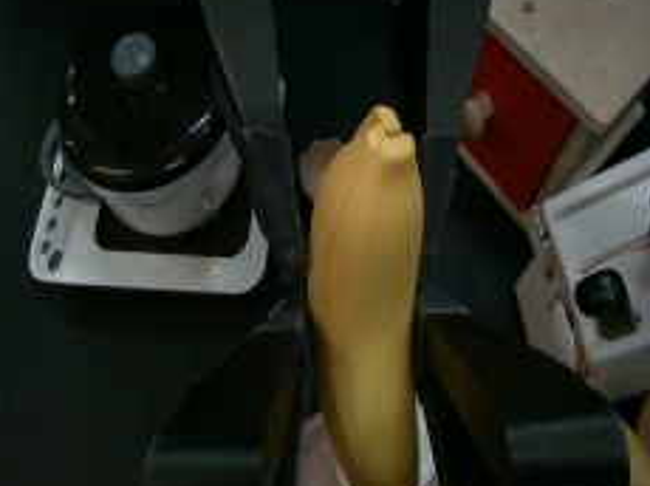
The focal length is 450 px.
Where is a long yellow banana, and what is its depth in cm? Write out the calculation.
Position in the image: (377, 391)
Edge pixels: (315, 327), (408, 327)
Apparent size = 408 - 315 = 93 px
True size ≈ 2.5 cm
Distance from the camera = focal length * true size / apparent size = 450 * 2.5 / 93 = 12.1 cm
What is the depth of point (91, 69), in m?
0.274
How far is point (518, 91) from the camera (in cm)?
28.5
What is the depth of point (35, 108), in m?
0.383
